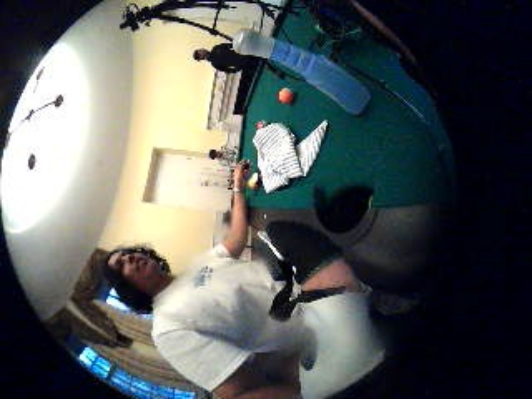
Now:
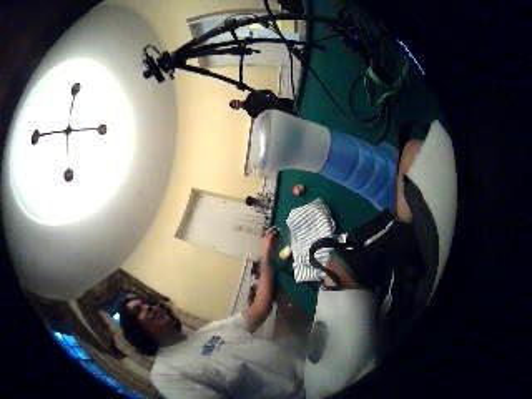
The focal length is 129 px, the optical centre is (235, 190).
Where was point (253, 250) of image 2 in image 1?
[222, 202]
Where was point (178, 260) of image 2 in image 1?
[151, 223]
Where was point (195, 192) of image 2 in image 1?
[157, 151]
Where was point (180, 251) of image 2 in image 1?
[150, 215]
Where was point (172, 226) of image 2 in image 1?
[137, 191]
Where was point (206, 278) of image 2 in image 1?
[181, 235]
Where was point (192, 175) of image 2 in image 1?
[151, 134]
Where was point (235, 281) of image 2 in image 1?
[208, 236]
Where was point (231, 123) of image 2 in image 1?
[192, 75]
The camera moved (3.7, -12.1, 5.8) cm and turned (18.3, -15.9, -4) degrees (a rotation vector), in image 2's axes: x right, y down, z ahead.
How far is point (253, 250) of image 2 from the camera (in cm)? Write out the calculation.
In image 1: (222, 202)
Lens distortion: small
With the camera's turn undone = (222, 202) rotated by (-18.3, 15.9, 4) degrees = (256, 247)
Shift in x = 256 - 253 = 3 px, too small to triangulate
Estimated depth ≈ 286.5 cm
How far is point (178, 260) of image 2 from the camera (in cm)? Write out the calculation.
In image 1: (151, 223)
Lens distortion: too large to triangulate
Estimated depth ≈ 260.0 cm
